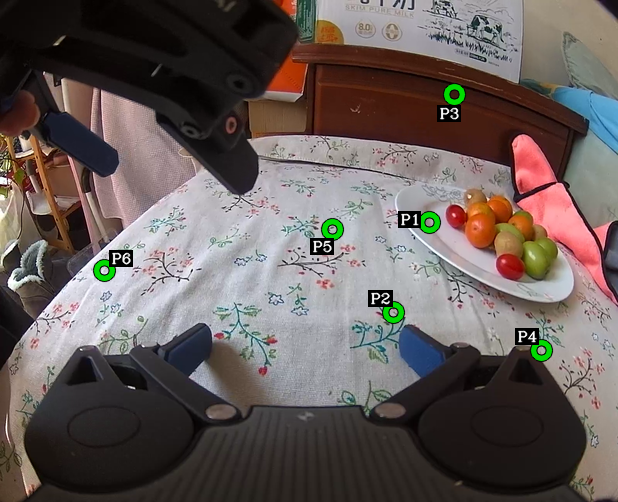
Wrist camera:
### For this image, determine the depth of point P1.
252 mm

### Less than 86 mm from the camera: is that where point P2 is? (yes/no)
no

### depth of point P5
249 mm

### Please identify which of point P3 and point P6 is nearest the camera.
point P6

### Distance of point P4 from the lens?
140 mm

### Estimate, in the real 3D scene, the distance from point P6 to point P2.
224 mm

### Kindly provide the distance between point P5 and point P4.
197 mm

